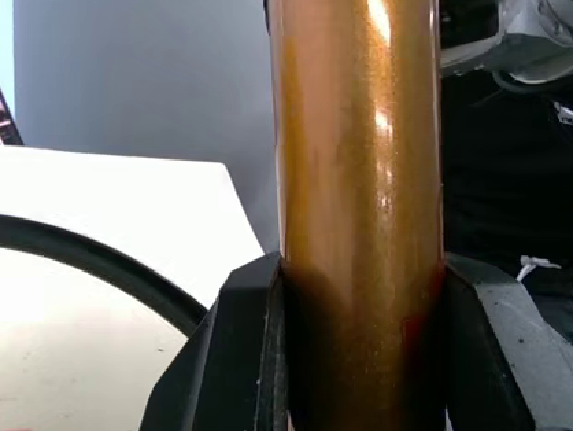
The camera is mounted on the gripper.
(1) what depth is the spot at pixel column 424, row 155 at
A. 13.3 centimeters
B. 8.3 centimeters
Solution: B. 8.3 centimeters
(2) how far between the spot at pixel column 424, row 155 and the spot at pixel column 376, row 147
Solution: 0.9 centimeters
(3) How far does the spot at pixel column 376, row 147 lie from the point of view of this shot?
A. 8.0 centimeters
B. 4.8 centimeters
Solution: A. 8.0 centimeters
